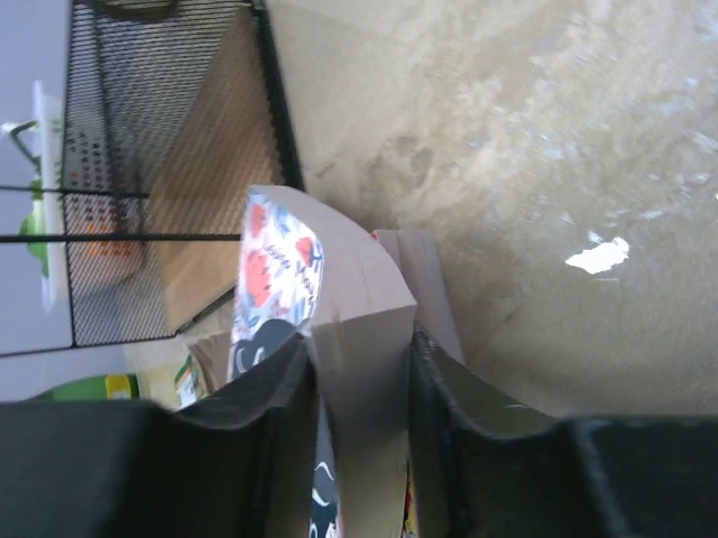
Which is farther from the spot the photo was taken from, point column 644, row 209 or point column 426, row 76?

point column 426, row 76

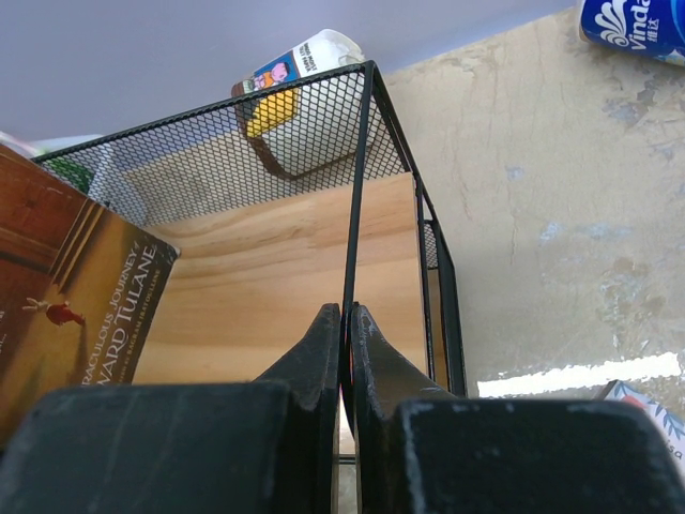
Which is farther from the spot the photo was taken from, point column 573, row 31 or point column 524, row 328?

point column 573, row 31

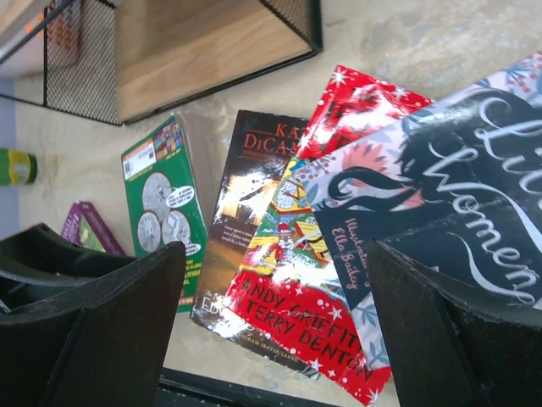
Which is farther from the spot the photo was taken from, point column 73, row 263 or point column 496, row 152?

point column 73, row 263

